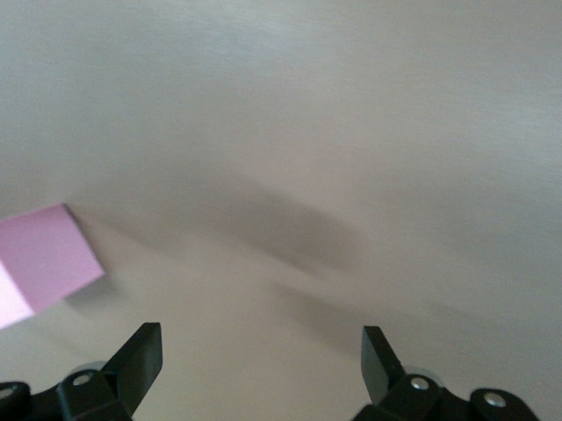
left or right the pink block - left
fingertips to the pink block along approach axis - 7 centimetres
